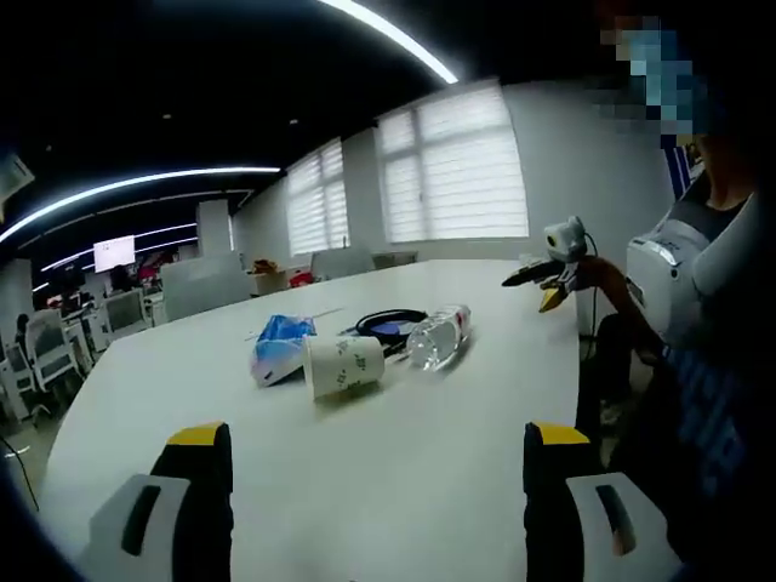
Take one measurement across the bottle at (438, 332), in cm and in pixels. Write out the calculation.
Real size ≈ 6.1 cm
Opposite edges: (424, 319), (456, 350)
Size in the image = √((456 − 424)² + (350 − 319)²) = 45 px
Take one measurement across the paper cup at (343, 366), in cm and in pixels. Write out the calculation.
Real size ≈ 5.8 cm
Opposite edges: (343, 336), (343, 389)
Size in the image = 389 − 336 = 53 px
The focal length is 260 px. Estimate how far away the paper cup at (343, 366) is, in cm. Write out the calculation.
Depth = focal length × real size ÷ size in the image = 260 × 5.8 ÷ 53 = 28.5 cm
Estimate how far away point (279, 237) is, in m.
4.581
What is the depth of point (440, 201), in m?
2.503
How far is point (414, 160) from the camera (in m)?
2.551
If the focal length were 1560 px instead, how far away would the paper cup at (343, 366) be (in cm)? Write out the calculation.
Depth = focal length × real size ÷ size in the image = 1560 × 5.8 ÷ 53 = 170.7 cm
